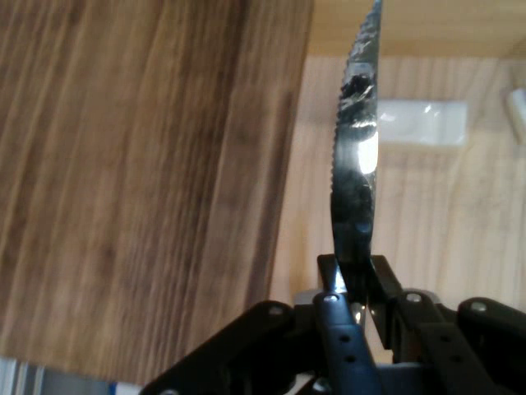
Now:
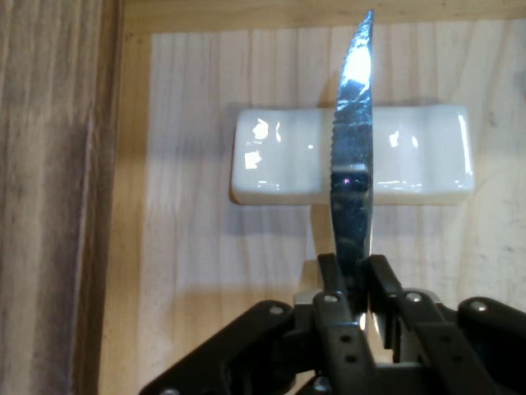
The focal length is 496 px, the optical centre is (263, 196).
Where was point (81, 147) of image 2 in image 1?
[291, 98]
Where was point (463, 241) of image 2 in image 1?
[458, 173]
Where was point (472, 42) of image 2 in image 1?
[478, 70]
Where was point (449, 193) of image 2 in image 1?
[451, 145]
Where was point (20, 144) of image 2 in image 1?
[268, 95]
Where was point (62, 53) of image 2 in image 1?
[286, 62]
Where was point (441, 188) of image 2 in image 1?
[447, 142]
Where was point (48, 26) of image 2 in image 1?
[281, 52]
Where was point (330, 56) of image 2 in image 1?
[399, 72]
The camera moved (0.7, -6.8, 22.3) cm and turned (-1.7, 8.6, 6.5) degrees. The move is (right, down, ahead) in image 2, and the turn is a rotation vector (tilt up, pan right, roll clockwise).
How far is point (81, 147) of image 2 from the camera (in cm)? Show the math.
Match in image 1: (291, 98)
Lens distortion: small
With the camera's turn undone = (291, 98) rotated by (1.7, -8.6, -6.5) degrees = (204, 84)
Parallax in x = 204 - 81 = 123 px
Pixels from centre = 204 - 263 = -59 px
Depth = (focal length * move right - pixels from centre * move ahead) / parallax = (496 * 0.7 - (-59) * 22.3) / 123 = (347.2 - (-1315.7)) / 123 = 1662.9 / 123 = 13.5 cm
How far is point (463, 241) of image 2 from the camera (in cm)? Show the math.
Match in image 1: (458, 173)
Lens distortion: small
With the camera's turn undone = (458, 173) rotated by (1.7, -8.6, -6.5) degrees = (372, 143)
Parallax in y = 143 - 241 = -98 px
Pixels from centre = 143 - 196 = -53 px
Depth = (focal length * move down - pixels from centre * move ahead) / parallax = (496 * (-6.8) - (-53) * 22.3) / (-98) = (-3372.8 - (-1181.9)) / (-98) = -2190.9 / (-98) = 22.4 cm
